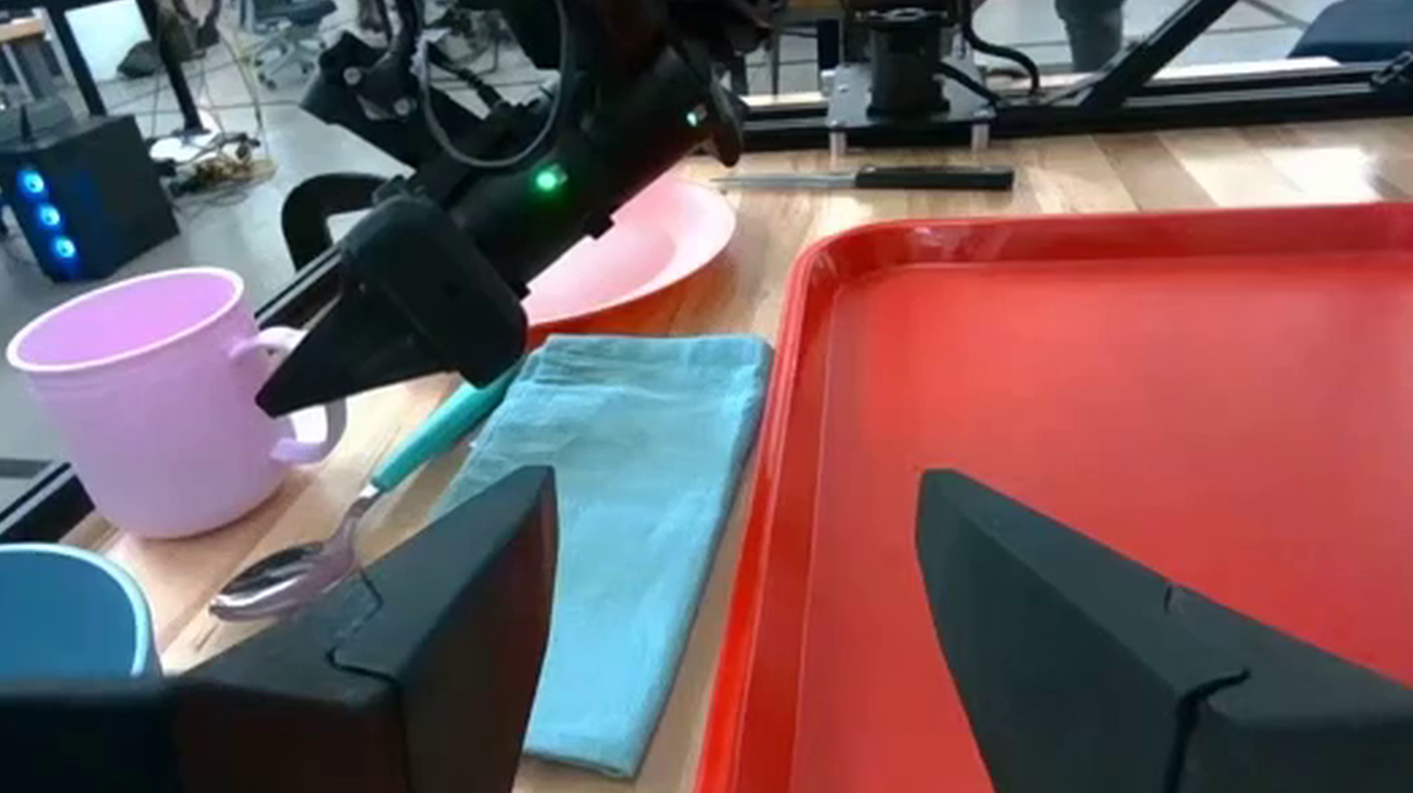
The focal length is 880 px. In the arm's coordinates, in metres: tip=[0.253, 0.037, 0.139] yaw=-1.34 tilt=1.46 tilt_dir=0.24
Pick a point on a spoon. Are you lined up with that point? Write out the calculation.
Spoon: pixel (342, 531)
Where the gripper would land if lowered vertically: below the image
Error right in the image ≈ -0.159 m
Error up in the image ≈ 0.189 m
Image right, in the arm's axes = (cos(yaw), sin(yaw)) = (cos(-1.34), sin(-1.34)) = (0.229, -0.973)
Image up, in the arm's axes = (-sin(yaw), cos(yaw)) = (0.973, 0.229)
Move = error right × image right + error up × image up = -0.159 × (0.229, -0.973) + 0.189 × (0.973, 0.229) = (0.147, 0.198) m
Goal = tip + move = (0.253, 0.037) + (0.147, 0.198) = (0.400, 0.235) m
Length of the move = √(0.147² + 0.198²) = 0.247 m
Lined up (within 0.02 m)? 0.247 ≥ 0.02, so no
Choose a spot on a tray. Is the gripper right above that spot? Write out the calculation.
Tray: pixel (1208, 410)
Where the gripper would land if lowered vertically: below the image
Error right in the image ≈ 0.191 m
Error up in the image ≈ 0.218 m
Image right, in the arm's axes = (cos(yaw), sin(yaw)) = (cos(-1.34), sin(-1.34)) = (0.229, -0.973)
Image up, in the arm's axes = (-sin(yaw), cos(yaw)) = (0.973, 0.229)
Move = error right × image right + error up × image up = 0.191 × (0.229, -0.973) + 0.218 × (0.973, 0.229) = (0.256, -0.136) m
Goal = tip + move = (0.253, 0.037) + (0.256, -0.136) = (0.509, -0.099) m
Length of the move = √(0.256² + (-0.136)²) = 0.290 m
Lined up (within 0.02 m)? 0.290 ≥ 0.02, so no
